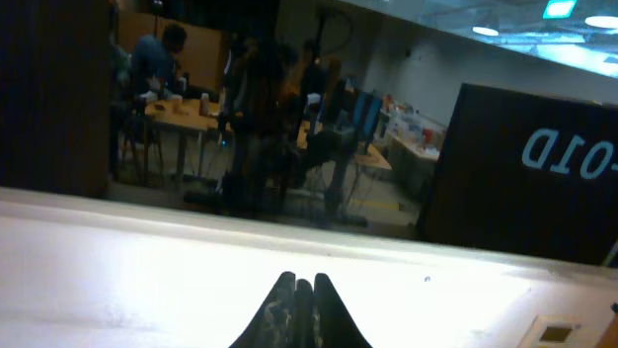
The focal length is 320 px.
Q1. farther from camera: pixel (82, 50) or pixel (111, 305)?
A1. pixel (82, 50)

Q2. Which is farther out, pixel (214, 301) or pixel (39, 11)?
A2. pixel (39, 11)

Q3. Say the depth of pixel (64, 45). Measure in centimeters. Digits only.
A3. 96.8

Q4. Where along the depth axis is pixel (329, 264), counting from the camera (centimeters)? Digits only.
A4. 66.7

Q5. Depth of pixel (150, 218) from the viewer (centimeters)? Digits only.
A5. 61.2

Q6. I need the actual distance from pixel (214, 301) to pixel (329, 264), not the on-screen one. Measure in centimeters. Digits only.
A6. 25.3

